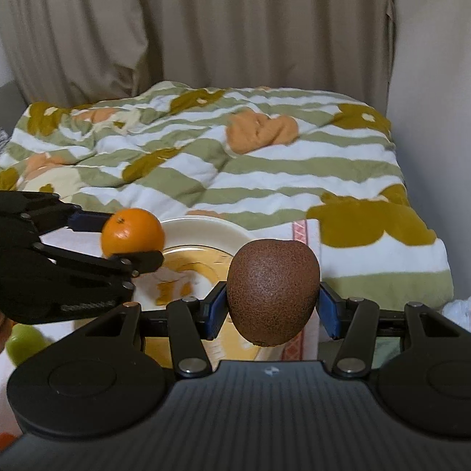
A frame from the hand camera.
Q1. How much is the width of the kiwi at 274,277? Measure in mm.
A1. Just about 43mm.

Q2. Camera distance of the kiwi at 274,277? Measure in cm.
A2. 11.9cm or so.

